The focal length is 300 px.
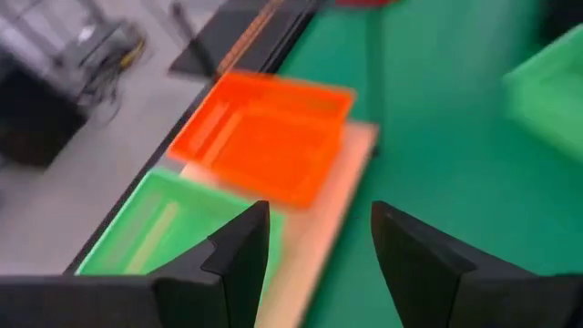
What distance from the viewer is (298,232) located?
26.6 cm

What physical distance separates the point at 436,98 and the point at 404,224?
0.322 meters

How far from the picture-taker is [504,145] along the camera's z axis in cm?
30.3

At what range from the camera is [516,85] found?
30.2 cm

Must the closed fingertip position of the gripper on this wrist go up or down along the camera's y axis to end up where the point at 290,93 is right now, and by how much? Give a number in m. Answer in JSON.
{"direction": "up", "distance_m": 0.093}

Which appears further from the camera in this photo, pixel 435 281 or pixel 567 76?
pixel 567 76

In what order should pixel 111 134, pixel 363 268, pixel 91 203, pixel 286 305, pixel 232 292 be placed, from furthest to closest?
pixel 111 134 → pixel 91 203 → pixel 363 268 → pixel 286 305 → pixel 232 292

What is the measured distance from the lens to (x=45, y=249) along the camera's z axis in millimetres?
1538

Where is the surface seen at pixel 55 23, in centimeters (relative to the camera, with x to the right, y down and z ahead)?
(-206.4, -123.9, 252.4)

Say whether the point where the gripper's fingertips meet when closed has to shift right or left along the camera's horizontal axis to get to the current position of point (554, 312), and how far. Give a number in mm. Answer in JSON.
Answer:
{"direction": "right", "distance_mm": 25}

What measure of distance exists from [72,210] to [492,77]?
198.6cm

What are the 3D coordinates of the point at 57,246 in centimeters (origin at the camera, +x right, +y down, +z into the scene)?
(-123.1, 41.6, 152.2)

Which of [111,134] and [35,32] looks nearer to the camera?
[111,134]

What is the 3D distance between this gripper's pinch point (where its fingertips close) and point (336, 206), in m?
0.163

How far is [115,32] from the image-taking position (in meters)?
2.461

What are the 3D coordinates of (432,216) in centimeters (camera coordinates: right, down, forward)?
(13.4, 4.8, 28.5)

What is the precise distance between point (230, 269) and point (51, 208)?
214.9 centimetres

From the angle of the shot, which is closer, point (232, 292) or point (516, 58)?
point (232, 292)

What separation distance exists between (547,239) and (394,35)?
32.2 cm

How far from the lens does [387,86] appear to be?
1.271ft

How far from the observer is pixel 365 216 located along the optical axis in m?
0.304

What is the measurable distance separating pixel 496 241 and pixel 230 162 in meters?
0.269

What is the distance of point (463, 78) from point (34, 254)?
80.56 inches

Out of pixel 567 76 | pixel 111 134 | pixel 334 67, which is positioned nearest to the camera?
pixel 567 76

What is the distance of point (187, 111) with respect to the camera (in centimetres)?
179.4

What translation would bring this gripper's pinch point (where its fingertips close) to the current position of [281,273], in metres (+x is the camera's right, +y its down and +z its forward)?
(-0.020, 0.072, 0.142)

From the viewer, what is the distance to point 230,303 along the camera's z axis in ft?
0.207
